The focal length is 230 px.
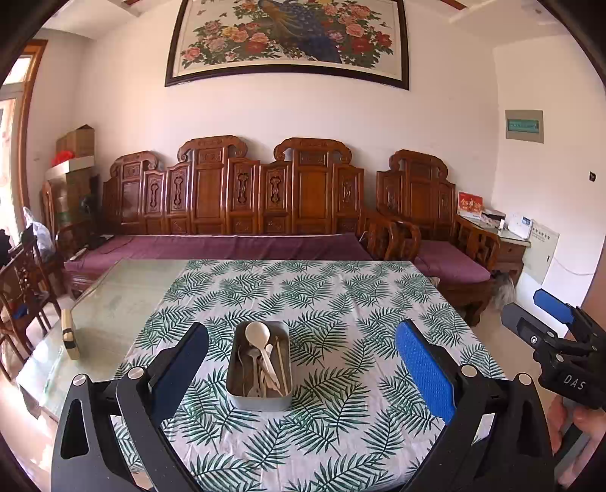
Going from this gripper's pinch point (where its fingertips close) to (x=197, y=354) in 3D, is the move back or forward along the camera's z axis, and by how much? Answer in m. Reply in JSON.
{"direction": "back", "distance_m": 0.034}

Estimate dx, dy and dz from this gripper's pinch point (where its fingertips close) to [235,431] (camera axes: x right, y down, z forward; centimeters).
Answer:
(-11.9, 27.3, 18.6)

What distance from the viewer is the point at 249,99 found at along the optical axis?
1295 mm

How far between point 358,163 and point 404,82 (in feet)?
2.541

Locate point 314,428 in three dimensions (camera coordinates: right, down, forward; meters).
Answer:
(0.021, 0.305, 0.335)

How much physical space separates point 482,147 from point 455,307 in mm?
1462

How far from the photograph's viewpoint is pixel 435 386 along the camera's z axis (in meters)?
0.070

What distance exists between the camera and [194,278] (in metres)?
0.775

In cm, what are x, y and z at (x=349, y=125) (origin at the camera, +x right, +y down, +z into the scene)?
(31.9, -91.4, 139.8)

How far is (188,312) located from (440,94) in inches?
84.36

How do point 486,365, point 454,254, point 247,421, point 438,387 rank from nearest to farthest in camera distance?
point 438,387 → point 247,421 → point 486,365 → point 454,254

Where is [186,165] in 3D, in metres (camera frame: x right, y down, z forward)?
(-0.822, -0.648, 1.407)

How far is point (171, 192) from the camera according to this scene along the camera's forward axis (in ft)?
4.723

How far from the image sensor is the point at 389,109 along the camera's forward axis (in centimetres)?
134.4

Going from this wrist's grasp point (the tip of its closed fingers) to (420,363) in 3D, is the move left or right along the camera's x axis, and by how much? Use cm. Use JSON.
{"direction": "right", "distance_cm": 5.2}

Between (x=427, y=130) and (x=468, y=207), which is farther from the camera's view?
(x=468, y=207)

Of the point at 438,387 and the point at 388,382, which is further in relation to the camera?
the point at 388,382

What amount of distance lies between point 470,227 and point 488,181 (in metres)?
0.694

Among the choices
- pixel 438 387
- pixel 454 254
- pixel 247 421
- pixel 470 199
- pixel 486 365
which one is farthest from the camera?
pixel 470 199

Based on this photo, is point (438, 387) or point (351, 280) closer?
point (438, 387)

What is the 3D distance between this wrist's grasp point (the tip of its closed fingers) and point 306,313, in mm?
527

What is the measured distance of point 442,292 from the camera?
1072mm

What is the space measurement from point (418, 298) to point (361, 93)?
1416 millimetres

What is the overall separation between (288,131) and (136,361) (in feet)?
4.968

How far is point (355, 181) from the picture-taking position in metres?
1.493

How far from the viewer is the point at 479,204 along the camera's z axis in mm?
1506

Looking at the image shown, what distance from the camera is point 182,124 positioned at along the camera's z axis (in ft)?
4.330
